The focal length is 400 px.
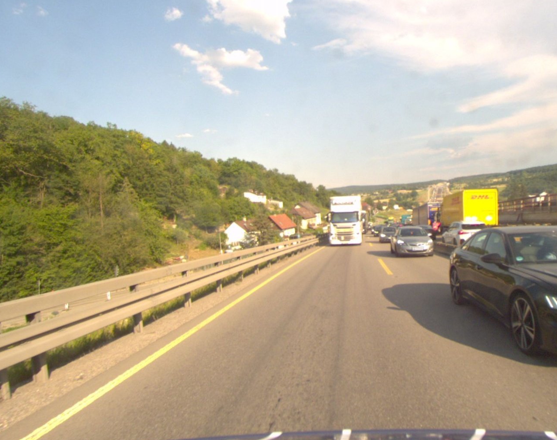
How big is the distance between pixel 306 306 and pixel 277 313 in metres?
0.73

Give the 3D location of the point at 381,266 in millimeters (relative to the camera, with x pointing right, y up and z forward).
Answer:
(4327, -1866, 15400)

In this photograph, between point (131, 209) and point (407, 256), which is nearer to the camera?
point (407, 256)

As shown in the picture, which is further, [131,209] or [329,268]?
[131,209]

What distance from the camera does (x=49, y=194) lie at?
219 feet

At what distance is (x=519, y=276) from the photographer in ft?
16.9

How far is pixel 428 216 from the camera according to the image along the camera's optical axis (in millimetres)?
45238

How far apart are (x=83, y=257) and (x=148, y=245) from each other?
18.6 metres

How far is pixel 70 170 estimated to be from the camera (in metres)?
69.3

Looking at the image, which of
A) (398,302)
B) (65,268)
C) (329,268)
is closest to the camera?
(398,302)

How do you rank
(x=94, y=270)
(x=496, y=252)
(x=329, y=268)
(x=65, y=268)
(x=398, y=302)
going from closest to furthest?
(x=496, y=252) < (x=398, y=302) < (x=329, y=268) < (x=65, y=268) < (x=94, y=270)

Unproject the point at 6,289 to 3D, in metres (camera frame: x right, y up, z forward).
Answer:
(-28.76, -7.84, 49.42)

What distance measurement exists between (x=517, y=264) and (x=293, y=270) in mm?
9468

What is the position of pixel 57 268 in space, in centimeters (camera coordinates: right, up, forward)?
(-2566, -608, 5351)

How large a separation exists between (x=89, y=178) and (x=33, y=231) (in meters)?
23.6

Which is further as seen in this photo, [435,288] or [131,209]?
[131,209]

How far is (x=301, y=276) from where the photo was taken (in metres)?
13.6

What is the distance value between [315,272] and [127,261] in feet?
175

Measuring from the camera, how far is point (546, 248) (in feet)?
18.0

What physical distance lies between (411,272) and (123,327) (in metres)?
9.72

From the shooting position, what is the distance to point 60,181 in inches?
2648

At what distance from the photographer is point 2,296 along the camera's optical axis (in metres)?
49.7

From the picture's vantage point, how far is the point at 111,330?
5546 mm
